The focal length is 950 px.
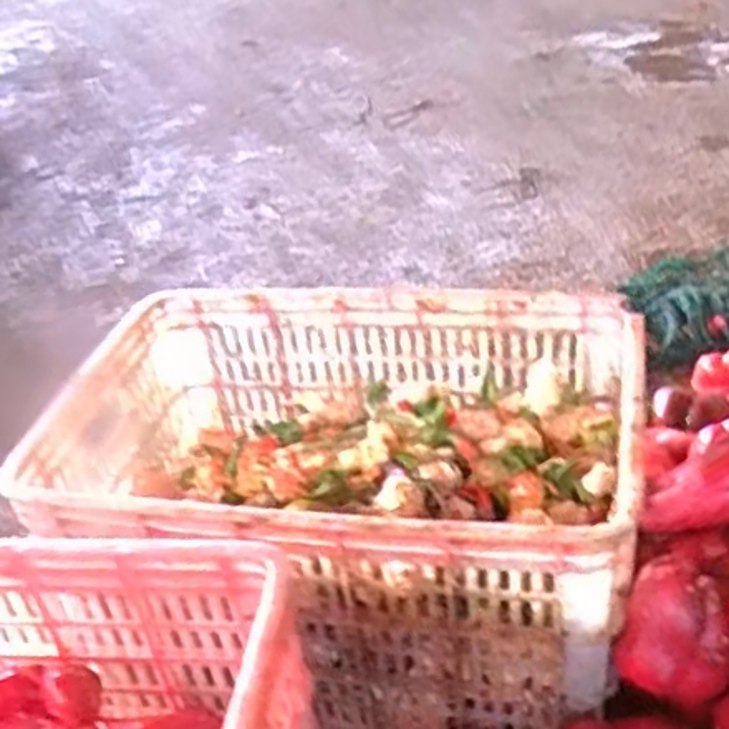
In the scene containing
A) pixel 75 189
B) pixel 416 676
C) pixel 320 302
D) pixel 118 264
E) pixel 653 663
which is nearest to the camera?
pixel 653 663

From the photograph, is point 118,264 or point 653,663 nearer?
point 653,663

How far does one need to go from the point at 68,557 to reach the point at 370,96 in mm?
1982

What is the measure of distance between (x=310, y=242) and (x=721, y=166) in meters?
0.81

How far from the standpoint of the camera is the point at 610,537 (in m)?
0.65

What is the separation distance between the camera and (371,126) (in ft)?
7.59

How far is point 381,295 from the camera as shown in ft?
3.22

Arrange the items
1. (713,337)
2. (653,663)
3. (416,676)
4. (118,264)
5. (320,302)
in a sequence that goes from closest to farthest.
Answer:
(653,663) → (416,676) → (320,302) → (713,337) → (118,264)

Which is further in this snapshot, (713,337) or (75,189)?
(75,189)

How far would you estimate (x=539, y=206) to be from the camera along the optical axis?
1.80 meters

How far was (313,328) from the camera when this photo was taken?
100.2 cm

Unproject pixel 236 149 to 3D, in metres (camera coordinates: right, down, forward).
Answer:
(-0.297, -0.489, 2.277)

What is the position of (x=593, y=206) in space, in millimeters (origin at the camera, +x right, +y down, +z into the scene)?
(413, -280, 1766)

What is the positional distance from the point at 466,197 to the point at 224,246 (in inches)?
18.55

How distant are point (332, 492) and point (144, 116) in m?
1.89

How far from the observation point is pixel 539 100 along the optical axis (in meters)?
2.25

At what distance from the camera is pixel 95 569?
0.68 metres

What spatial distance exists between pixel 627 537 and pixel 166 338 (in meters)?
0.58

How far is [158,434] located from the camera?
1029 millimetres

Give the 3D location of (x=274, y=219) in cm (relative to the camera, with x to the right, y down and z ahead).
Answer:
(-17.3, -27.3, 187.2)

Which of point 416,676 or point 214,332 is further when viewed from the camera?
point 214,332

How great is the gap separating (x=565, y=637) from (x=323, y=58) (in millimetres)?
2350

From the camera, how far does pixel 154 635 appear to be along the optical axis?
717mm
